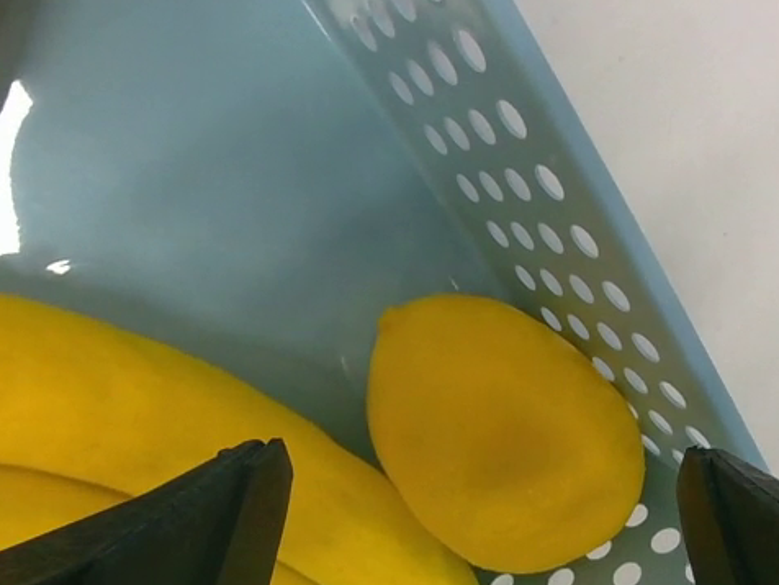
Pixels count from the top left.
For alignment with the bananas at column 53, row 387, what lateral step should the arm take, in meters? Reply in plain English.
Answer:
The sideways correction needed to align the end effector with the bananas at column 53, row 387 is 0.091 meters left.
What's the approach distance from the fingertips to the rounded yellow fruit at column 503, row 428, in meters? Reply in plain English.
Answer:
For the fingertips to be even with the rounded yellow fruit at column 503, row 428, the arm must advance 0.019 meters.
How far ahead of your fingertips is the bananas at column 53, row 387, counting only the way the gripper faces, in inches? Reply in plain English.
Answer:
The axial distance from the jaws to the bananas at column 53, row 387 is 0.4 inches.
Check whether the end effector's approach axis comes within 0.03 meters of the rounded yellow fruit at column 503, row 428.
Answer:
yes
